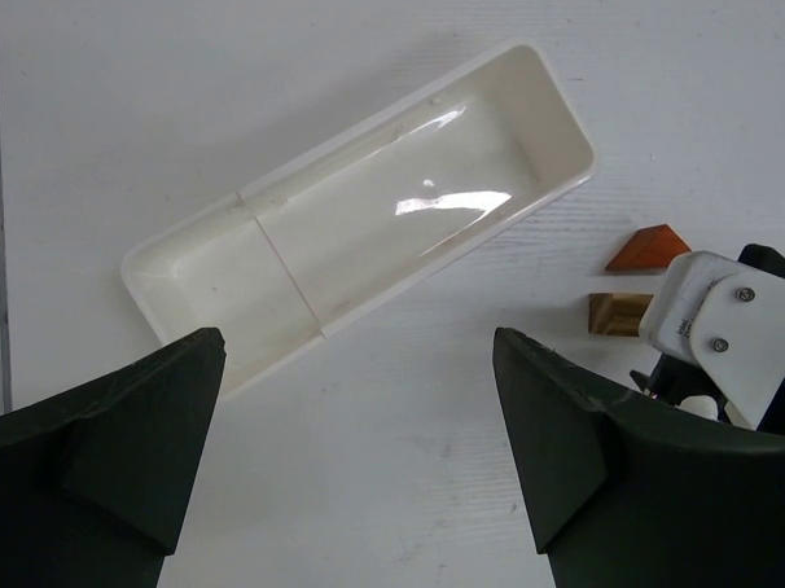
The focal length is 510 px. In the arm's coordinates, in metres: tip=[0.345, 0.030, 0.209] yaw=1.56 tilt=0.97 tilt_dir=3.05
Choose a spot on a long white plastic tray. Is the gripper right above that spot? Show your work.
Long white plastic tray: at (152, 292)
Going straight down, the gripper lands at: (336, 330)
Offset right in the picture ~ -0.105 m
Offset up in the picture ~ 0.024 m
Picture right, in the arm's axes = (cos(yaw), sin(yaw)) = (cos(1.56), sin(1.56)) = (0.011, 1.000)
Picture up, in the arm's axes = (-sin(yaw), cos(yaw)) = (-1.000, 0.011)
Move = offset right * picture right + offset up * picture up = -0.105 * (0.011, 1.000) + 0.024 * (-1.000, 0.011) = (-0.025, -0.105) m
Target = tip + move = (0.345, 0.030) + (-0.025, -0.105) = (0.320, -0.075) m
Distance to move = sqrt((-0.025)**2 + (-0.105)**2) = 0.108 m
Lined up (within 0.02 m)? 0.108 >= 0.02, so no
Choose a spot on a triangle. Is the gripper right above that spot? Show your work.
Triangle: at (649, 246)
Going straight down, the gripper lands at: (336, 330)
Offset right in the picture ~ 0.215 m
Offset up in the picture ~ 0.053 m
Picture right, in the arm's axes = (cos(yaw), sin(yaw)) = (cos(1.56), sin(1.56)) = (0.011, 1.000)
Picture up, in the arm's axes = (-sin(yaw), cos(yaw)) = (-1.000, 0.011)
Move = offset right * picture right + offset up * picture up = 0.215 * (0.011, 1.000) + 0.053 * (-1.000, 0.011) = (-0.051, 0.216) m
Target = tip + move = (0.345, 0.030) + (-0.051, 0.216) = (0.294, 0.246) m
Distance to move = sqrt((-0.051)**2 + 0.216**2) = 0.222 m
Lined up (within 0.02 m)? 0.222 >= 0.02, so no
